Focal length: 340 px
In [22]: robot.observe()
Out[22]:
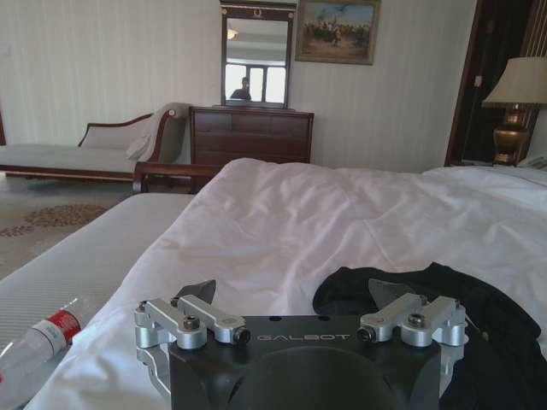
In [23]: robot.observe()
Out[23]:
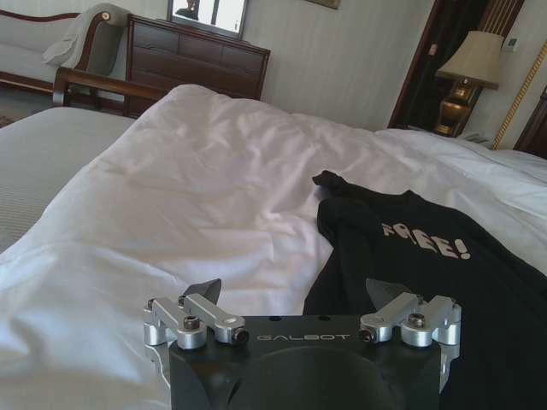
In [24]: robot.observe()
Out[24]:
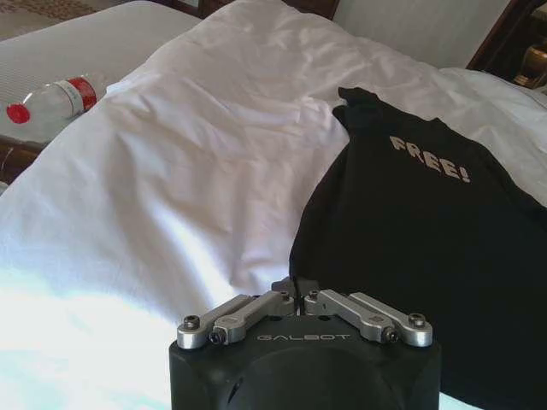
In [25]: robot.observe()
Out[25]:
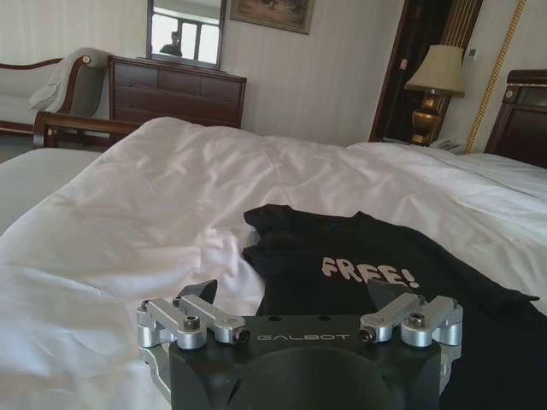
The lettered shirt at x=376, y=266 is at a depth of 56 centimetres.
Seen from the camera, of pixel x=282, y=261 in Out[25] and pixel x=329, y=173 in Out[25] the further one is pixel x=329, y=173 in Out[25].
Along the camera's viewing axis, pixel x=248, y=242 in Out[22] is 71 centimetres out.
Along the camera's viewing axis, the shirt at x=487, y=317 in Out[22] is 47 centimetres out.
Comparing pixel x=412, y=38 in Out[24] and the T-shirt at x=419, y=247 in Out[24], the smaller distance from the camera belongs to the T-shirt at x=419, y=247 in Out[24].
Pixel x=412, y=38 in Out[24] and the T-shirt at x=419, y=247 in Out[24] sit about 367 centimetres from each other.
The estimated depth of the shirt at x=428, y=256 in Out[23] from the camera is 52 centimetres.
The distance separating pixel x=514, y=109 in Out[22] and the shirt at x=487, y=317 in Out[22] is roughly 250 centimetres.
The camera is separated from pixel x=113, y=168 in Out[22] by 296 centimetres.
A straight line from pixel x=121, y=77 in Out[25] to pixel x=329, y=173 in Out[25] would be 244 centimetres long.
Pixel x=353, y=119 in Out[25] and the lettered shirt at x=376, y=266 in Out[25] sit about 352 centimetres from each other.
